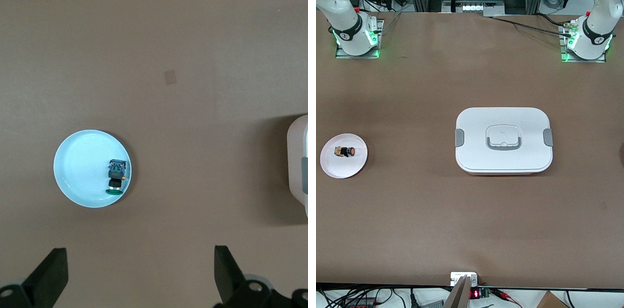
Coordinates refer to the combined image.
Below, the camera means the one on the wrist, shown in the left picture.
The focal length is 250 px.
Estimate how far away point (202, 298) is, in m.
0.630
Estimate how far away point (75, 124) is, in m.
0.583
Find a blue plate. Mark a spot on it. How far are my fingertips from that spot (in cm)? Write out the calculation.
Where the fingertips would meet: pixel (142, 250), depth ≈ 16.4 cm
Blue plate: pixel (75, 176), depth ≈ 60.0 cm
Ahead = object depth − fingertip depth = 60.0 − 16.4 = 43.6 cm
Right of the fingertips ≈ -18.8 cm
Down from the fingertips ≈ -1.4 cm
Total distance = √(ahead² + right² + down²) = √(43.6² + (-18.8)² + (-1.4)²) = 47.5 cm
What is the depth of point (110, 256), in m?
0.629
